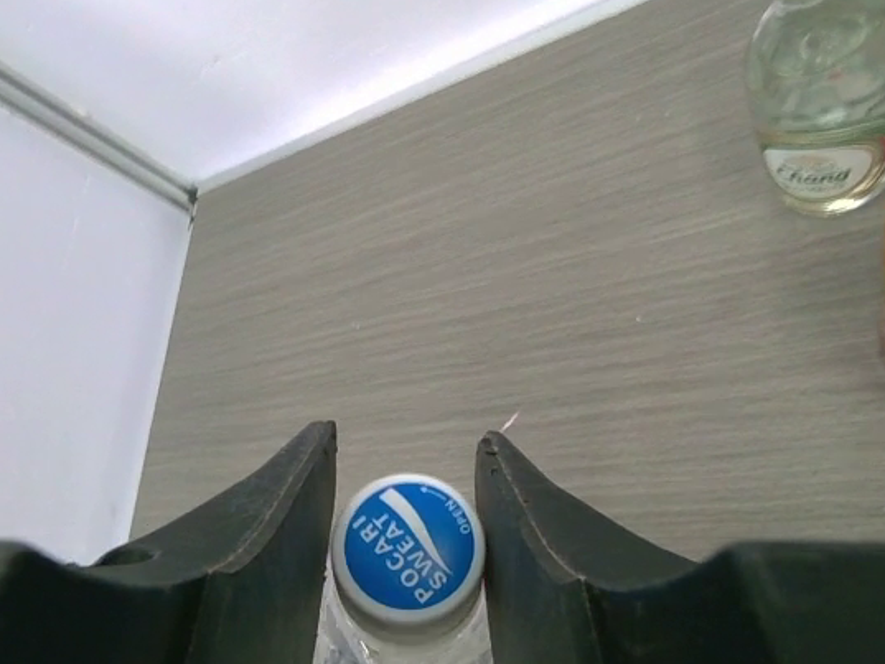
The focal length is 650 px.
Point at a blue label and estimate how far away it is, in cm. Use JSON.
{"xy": [409, 533], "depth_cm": 12.2}
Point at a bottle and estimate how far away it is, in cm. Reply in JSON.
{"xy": [828, 58], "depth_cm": 27.5}
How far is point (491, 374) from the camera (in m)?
0.465
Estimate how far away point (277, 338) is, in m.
0.615
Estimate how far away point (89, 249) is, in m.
0.729
